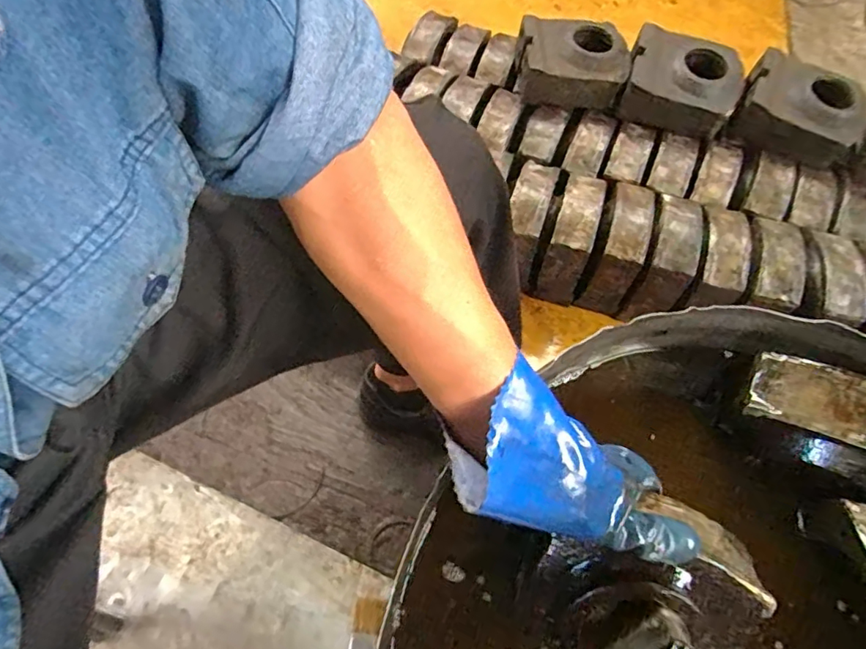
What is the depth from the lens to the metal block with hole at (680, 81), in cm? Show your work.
Opposite edges: (631, 68), (739, 99)
True size across the view ≈ 19.4 cm
Apparent size = √((739 - 631)² + (99 - 68)²) = 112 px
Focal length ≈ 530 px
Depth = focal length · true size / apparent size = 530 · 19.4 / 112 = 91.8 cm
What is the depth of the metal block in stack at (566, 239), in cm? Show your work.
Opposite edges: (591, 177), (552, 302)
True size across the view ≈ 22.3 cm
Apparent size = √((591 - 552)² + (302 - 177)²) = 131 px
Depth = focal length · true size / apparent size = 530 · 22.3 / 131 = 90.2 cm
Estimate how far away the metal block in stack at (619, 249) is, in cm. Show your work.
Opposite edges: (641, 187), (598, 311)
True size across the view ≈ 22.1 cm
Apparent size = √((641 - 598)² + (311 - 187)²) = 131 px
Depth = focal length · true size / apparent size = 530 · 22.1 / 131 = 89.4 cm
